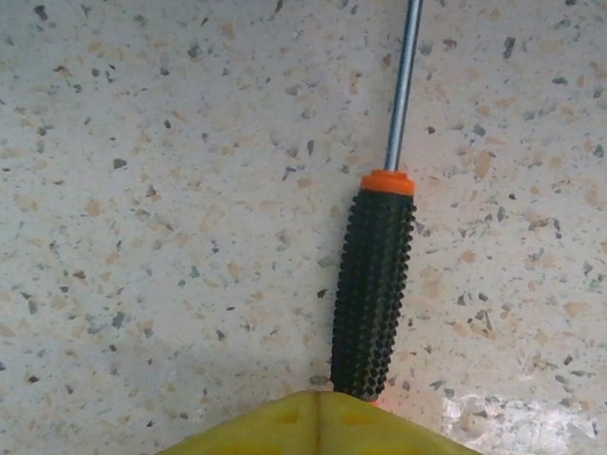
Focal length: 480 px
**Relative to my fingertips, how far to the side is the loose screwdriver at <376, 281>?**
right: 1.2 centimetres

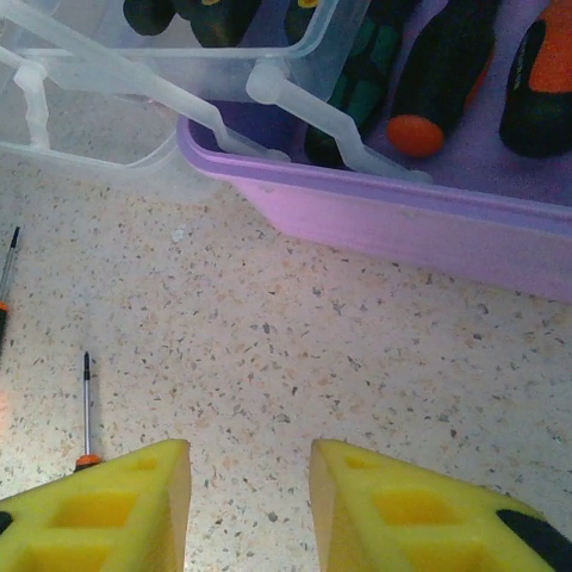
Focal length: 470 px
**Relative to my fingertips, how far to the side is the purple case at <396, 232>?**
right: 4.7 centimetres

